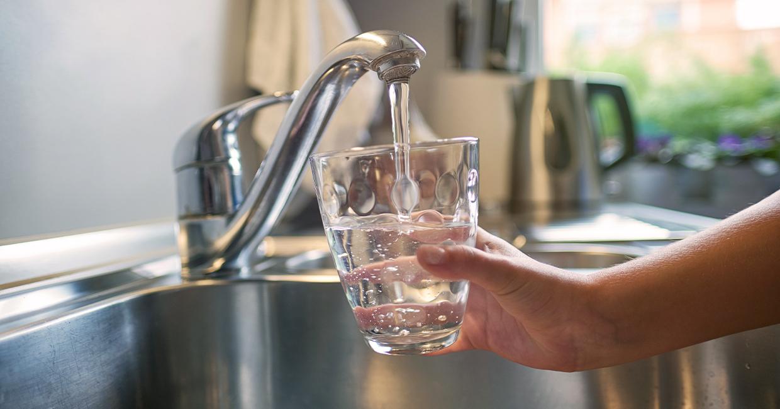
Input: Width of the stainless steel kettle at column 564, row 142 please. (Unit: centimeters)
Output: 19.2 cm
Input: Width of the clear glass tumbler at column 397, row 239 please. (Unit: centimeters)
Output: 7.7 cm
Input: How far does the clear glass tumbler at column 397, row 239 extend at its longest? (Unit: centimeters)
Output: 10.9 cm
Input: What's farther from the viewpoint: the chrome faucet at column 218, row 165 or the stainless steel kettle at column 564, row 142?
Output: the stainless steel kettle
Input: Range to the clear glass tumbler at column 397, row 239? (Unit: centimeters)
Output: 52.5 cm
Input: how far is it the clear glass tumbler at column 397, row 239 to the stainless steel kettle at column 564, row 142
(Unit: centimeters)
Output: 94.0 cm
